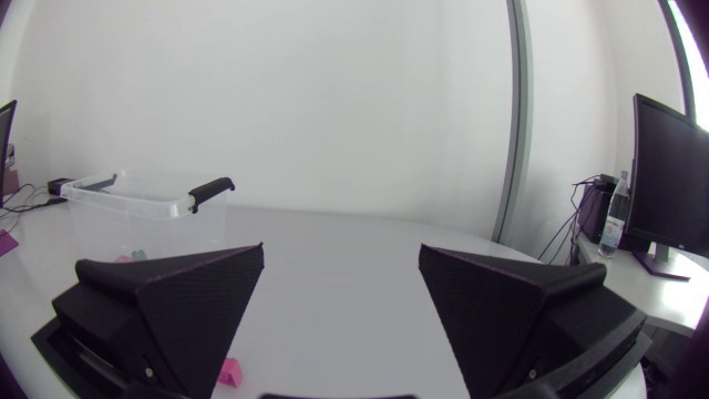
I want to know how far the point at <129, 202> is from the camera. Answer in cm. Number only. 20.3
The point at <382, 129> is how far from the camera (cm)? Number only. 77.8
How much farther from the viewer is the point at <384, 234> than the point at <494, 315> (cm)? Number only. 61.3
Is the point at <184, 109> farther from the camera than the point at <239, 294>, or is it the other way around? point at <184, 109>
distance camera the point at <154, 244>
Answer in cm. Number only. 22.3
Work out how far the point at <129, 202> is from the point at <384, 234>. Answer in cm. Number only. 58.8
